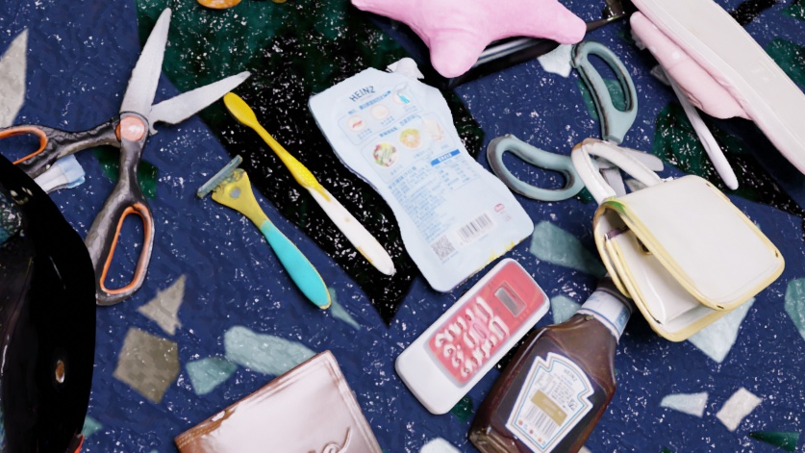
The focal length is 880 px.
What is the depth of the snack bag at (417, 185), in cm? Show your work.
Edges: (353, 75), (489, 264)
True span across the line of sight: about 18.8 cm
Apparent span = sqrt((489 - 353)^2 + (264 - 75)^2) = 233 px
Distance from the camera = focal length * true span / apparent span = 880 * 18.8 / 233 = 71.0 cm
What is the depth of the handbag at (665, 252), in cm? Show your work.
Edges: (583, 140), (732, 310)
True span across the line of sight: about 18.6 cm
Apparent span = sqrt((732 - 583)^2 + (310 - 140)^2) = 226 px
Distance from the camera = focal length * true span / apparent span = 880 * 18.6 / 226 = 72.4 cm
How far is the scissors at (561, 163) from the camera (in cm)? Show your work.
Edges: (623, 63), (512, 190)
True span across the line of sight: about 15.0 cm
Apparent span = sqrt((623 - 512)^2 + (190 - 63)^2) = 169 px
Distance from the camera = focal length * true span / apparent span = 880 * 15.0 / 169 = 78.1 cm
